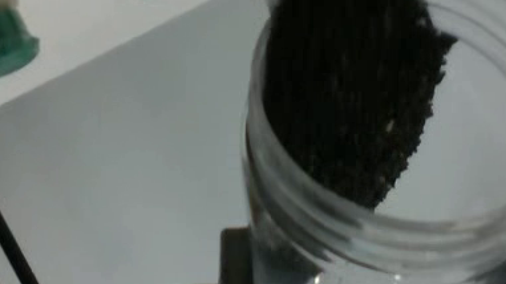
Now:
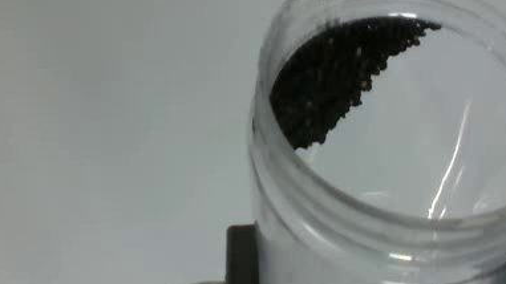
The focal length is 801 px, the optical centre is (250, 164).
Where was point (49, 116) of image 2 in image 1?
[181, 233]
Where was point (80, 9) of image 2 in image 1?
[207, 133]
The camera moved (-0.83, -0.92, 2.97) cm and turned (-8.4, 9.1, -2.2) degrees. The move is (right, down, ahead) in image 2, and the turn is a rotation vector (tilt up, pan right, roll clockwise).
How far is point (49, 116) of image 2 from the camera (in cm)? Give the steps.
Same point in image 1: (181, 233)
Lens distortion: small
With the camera's turn undone = (181, 233) rotated by (8.4, -9.1, 2.2) degrees = (50, 110)
Shift in y = 110 - 116 = -6 px, too small to triangulate
Estimated depth ≈ 103.7 cm
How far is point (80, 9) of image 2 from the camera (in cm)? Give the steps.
Same point in image 1: (207, 133)
Lens distortion: small
With the camera's turn undone = (207, 133) rotated by (8.4, -9.1, 2.2) degrees = (79, 7)
Shift in y = 7 - 9 = -2 px, too small to triangulate
Estimated depth ≈ 100.5 cm
